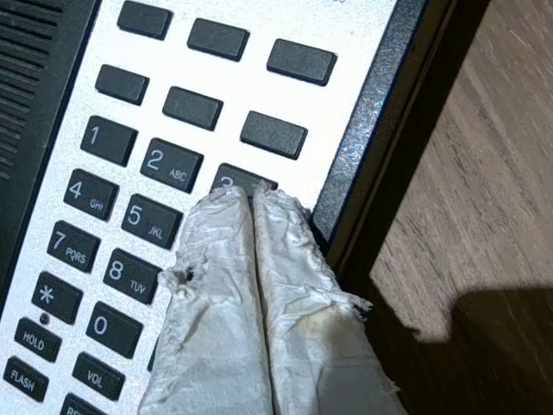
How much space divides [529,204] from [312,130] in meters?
0.068

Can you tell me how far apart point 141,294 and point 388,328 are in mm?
70

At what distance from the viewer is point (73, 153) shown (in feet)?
0.474

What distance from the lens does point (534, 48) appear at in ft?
0.542

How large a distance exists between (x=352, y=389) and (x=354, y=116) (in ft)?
0.214

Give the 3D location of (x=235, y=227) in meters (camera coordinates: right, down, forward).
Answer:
(-0.008, 0.004, 0.103)

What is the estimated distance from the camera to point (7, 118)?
15.3cm

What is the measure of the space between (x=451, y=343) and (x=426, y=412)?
2.0 centimetres

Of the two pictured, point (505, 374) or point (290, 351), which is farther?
point (505, 374)

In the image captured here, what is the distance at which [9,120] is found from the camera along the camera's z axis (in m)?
0.153

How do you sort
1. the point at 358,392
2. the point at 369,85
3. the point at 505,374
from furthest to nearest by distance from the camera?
the point at 505,374
the point at 369,85
the point at 358,392

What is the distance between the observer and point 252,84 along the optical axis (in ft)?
0.434

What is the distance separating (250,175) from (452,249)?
0.065m

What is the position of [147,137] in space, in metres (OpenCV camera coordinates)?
(-0.033, -0.018, 0.139)

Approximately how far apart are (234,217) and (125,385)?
0.203ft

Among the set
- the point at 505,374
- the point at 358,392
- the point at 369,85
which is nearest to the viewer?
the point at 358,392

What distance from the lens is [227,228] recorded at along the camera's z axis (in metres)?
0.103

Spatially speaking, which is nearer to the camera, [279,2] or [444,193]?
[279,2]

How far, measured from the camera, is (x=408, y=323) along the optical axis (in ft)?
0.523

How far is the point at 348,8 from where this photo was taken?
12.7cm

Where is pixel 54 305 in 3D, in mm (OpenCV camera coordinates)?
(-60, 27, 143)

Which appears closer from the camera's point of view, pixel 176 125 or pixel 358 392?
pixel 358 392

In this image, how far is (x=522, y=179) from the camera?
16.0 centimetres
